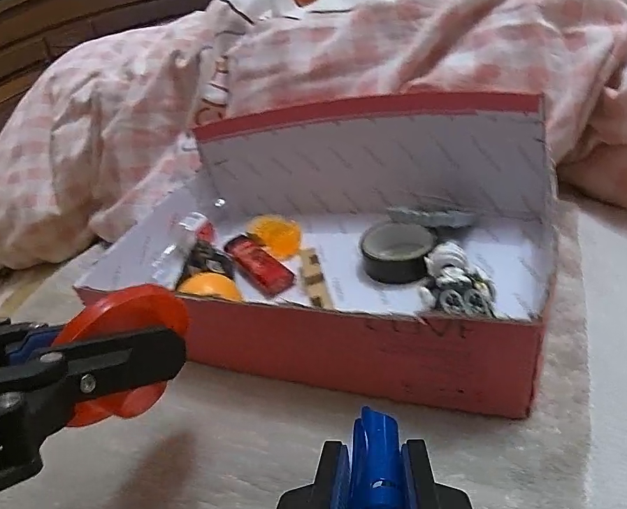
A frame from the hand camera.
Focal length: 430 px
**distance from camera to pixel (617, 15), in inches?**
Depth: 9.2 in.

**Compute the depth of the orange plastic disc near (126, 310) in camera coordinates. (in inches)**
Depth: 5.5 in.

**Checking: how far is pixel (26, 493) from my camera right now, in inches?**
Pixel (26, 493) sits about 7.3 in away.

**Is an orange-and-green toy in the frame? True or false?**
False.

